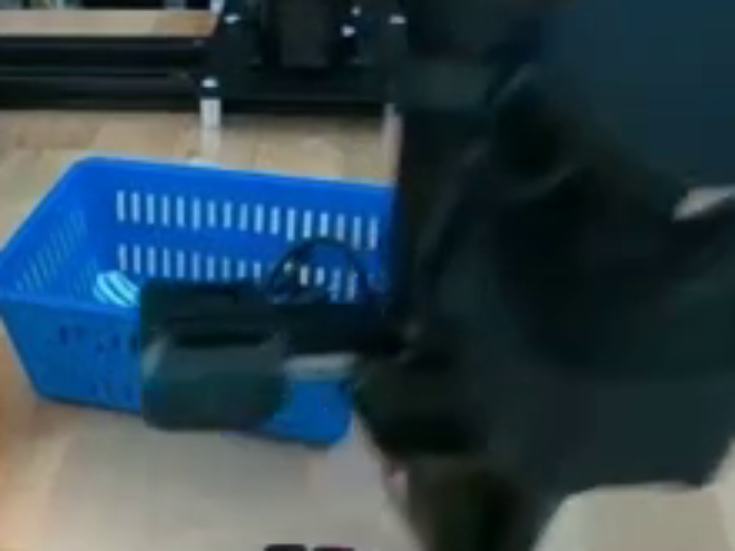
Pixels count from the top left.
> Depth to the spot at pixel (155, 118), please. Give it in cm. Roughly is fine.
The spot at pixel (155, 118) sits about 65 centimeters away.
> Tell me the depth offset from the spot at pixel (178, 205) to the spot at pixel (138, 55). Give it in cm. Roughly is fine.
Around 23 centimeters deeper.
> Which is farther from the spot the photo was taken from, the spot at pixel (58, 272) or the spot at pixel (312, 75)?
The spot at pixel (312, 75) sits farther back.
> Please tell me the depth of the spot at pixel (75, 198) as seen from the camera. Give it in cm. Roughly is fine.
Close to 46 centimeters.
